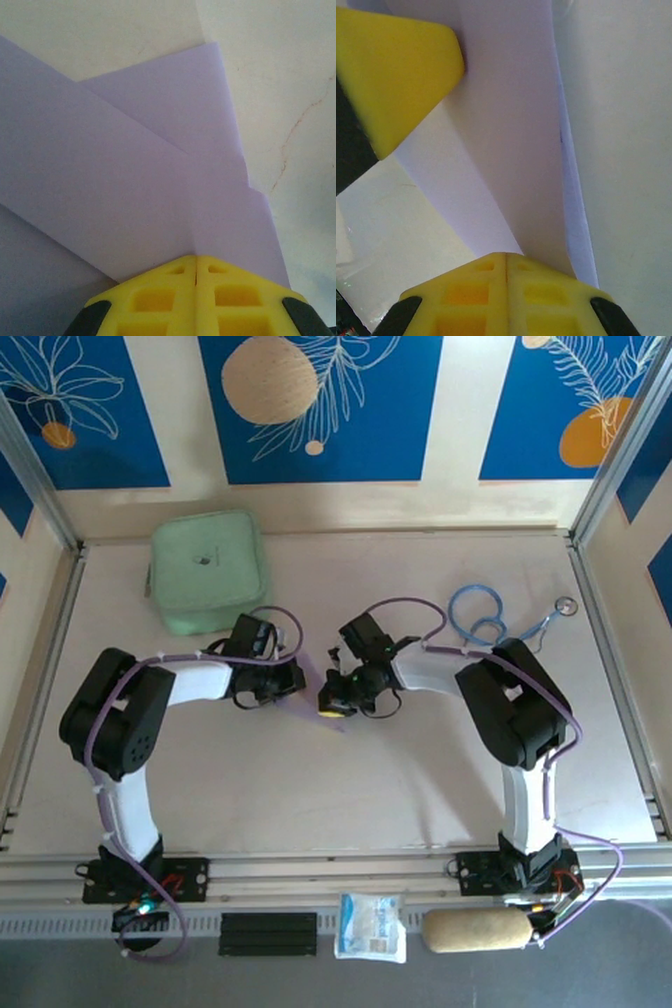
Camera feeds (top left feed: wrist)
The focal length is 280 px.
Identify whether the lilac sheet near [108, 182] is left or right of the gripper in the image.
Left.

